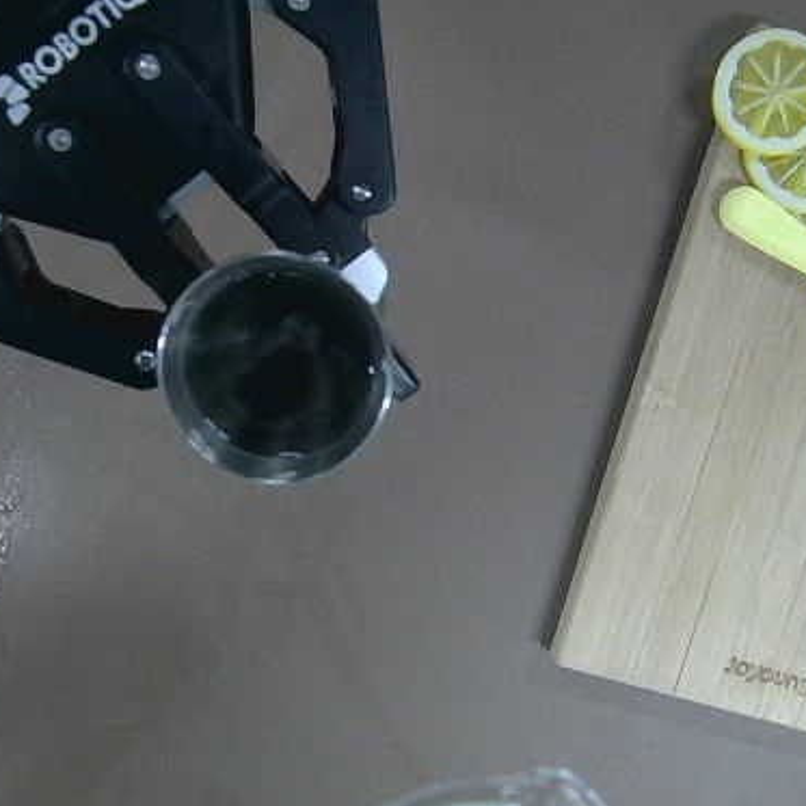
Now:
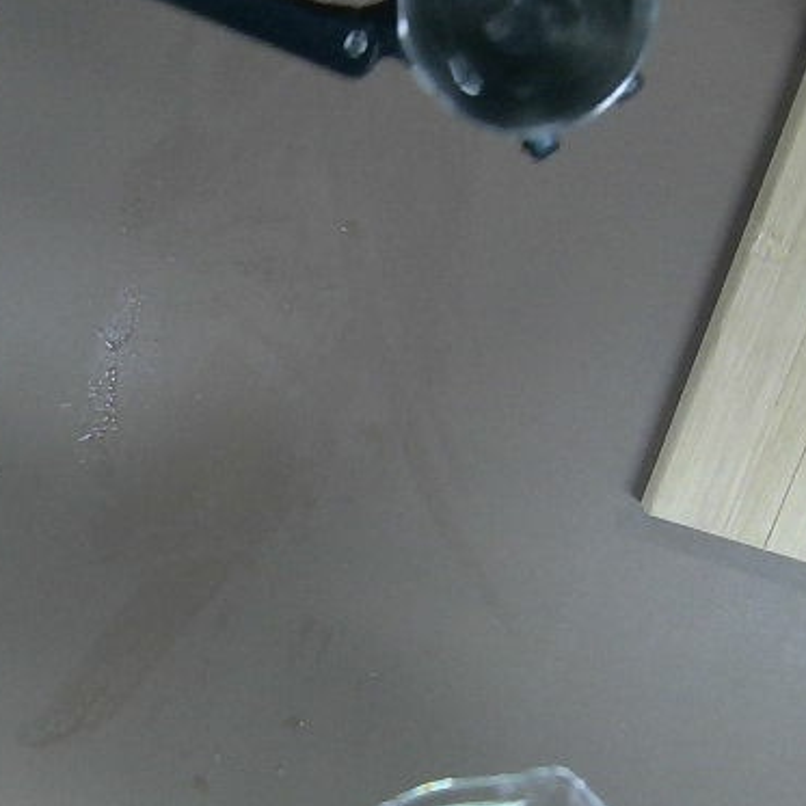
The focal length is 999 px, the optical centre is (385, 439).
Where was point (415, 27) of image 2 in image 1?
moved
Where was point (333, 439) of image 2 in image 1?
[237, 598]
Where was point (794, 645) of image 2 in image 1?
[709, 791]
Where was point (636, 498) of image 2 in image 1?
[545, 647]
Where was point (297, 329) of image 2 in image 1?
[197, 488]
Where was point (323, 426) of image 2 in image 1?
[225, 585]
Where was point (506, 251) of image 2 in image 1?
[405, 407]
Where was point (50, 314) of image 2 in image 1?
out of view
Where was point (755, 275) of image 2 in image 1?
[645, 426]
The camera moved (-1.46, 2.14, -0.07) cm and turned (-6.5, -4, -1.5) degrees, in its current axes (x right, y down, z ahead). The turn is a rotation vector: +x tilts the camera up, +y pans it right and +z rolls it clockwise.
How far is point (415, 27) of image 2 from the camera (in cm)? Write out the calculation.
In image 1: it moved, so can't triangulate
Depth by eye ~ 22.7 cm
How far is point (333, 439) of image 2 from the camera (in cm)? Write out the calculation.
In image 1: (237, 598)
Lens distortion: small
Without the rotation = (237, 598) rotated by (6.5, 4, 1.5) degrees = (306, 480)
Disparity in y = 480 - 439 = 41 px
Pixels from centre = 480 - 439 = 41 px
Depth = (focal length * move down - pixels from centre * move ahead) / disparity = (999 * 2.14 - 41 * (-0.07)) / 41 = (2137.86 - (-2.87)) / 41 = 2140.73 / 41 = 52.2 cm
